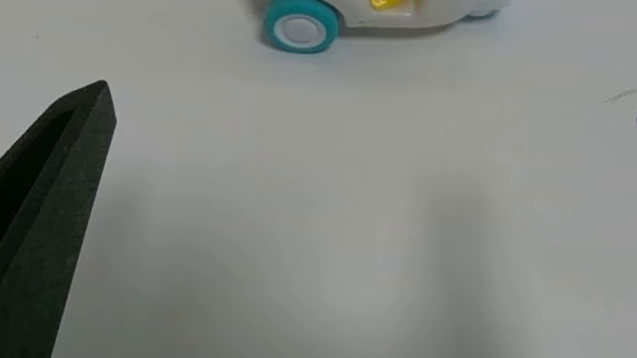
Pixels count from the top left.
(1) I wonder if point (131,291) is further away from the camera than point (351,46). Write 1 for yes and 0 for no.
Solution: 0
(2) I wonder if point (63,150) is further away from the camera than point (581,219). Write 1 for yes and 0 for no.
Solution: 0
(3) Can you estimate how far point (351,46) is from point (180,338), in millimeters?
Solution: 113
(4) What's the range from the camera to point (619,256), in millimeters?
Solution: 203
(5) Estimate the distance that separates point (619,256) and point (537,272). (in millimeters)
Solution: 25
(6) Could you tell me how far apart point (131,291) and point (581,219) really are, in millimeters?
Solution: 134
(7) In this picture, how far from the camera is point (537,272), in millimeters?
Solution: 200
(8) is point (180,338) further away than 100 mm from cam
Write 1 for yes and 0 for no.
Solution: 1
